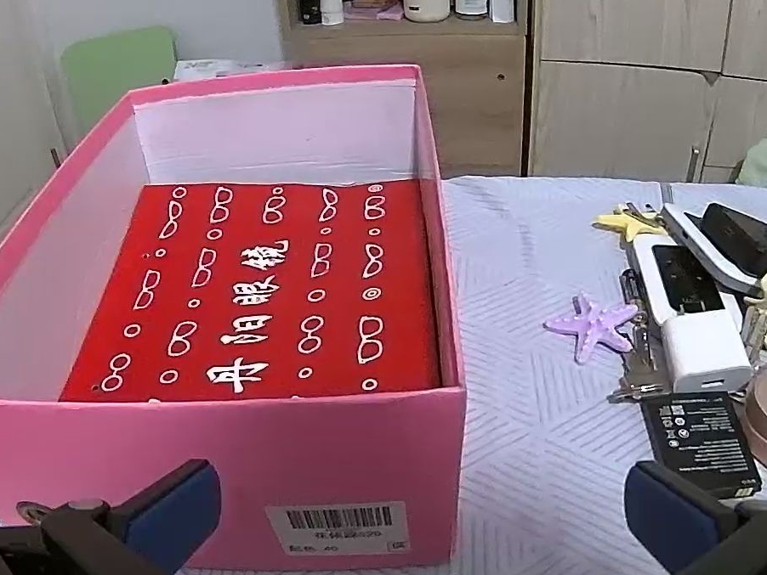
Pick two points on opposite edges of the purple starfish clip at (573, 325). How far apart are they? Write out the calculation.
Physical size ≈ 4.5 cm
Opposite edges: (546, 320), (623, 337)
Size in pixels = sqrt((623 - 546)^2 + (337 - 320)^2) = 79 px
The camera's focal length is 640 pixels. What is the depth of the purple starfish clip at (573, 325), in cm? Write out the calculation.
Distance from the camera = focal length * physical size / size in pixels = 640 * 4.5 / 79 = 36.5 cm
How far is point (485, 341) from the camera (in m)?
0.346
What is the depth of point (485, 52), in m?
1.168
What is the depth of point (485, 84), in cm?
121.3
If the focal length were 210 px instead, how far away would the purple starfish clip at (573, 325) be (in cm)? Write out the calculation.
Distance from the camera = focal length * physical size / size in pixels = 210 * 4.5 / 79 = 12.0 cm
